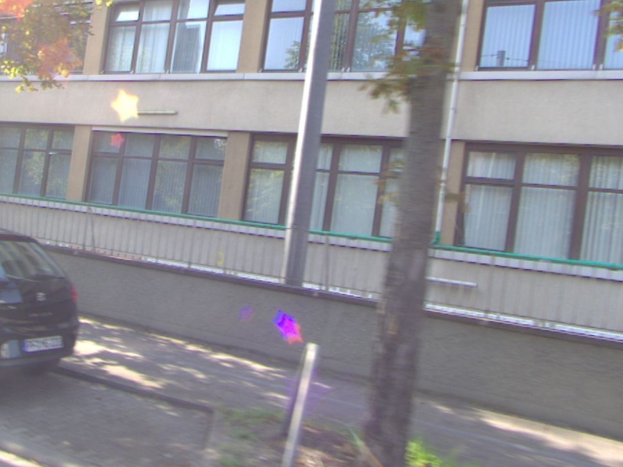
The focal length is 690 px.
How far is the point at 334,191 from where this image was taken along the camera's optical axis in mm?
18912

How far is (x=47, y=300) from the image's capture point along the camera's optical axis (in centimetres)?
576

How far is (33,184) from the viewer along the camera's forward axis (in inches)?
909

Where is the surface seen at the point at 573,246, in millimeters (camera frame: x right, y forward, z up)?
(5718, 16845, -286)

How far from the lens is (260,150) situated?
2007cm

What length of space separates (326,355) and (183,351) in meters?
1.81

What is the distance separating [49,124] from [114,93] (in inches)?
116

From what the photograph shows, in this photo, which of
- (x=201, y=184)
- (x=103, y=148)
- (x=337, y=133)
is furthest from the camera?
(x=103, y=148)

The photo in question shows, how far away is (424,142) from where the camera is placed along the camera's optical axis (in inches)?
183

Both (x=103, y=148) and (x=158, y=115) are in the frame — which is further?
(x=103, y=148)

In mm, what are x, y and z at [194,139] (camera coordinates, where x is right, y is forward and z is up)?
(-3586, 20516, 2751)

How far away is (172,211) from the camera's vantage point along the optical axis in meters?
20.9

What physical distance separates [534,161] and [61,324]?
14.0 m

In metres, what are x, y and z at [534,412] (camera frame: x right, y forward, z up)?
(2.35, 8.09, -1.88)

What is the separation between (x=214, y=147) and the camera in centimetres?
2056

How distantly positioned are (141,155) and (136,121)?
1.13m

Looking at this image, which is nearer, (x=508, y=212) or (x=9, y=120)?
(x=508, y=212)

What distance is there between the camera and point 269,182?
19904mm

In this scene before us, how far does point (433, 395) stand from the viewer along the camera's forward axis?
838 centimetres

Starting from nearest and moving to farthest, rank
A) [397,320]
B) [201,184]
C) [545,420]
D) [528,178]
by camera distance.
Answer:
[397,320], [545,420], [528,178], [201,184]

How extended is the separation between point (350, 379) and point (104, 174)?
15676 mm

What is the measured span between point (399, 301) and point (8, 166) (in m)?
22.4
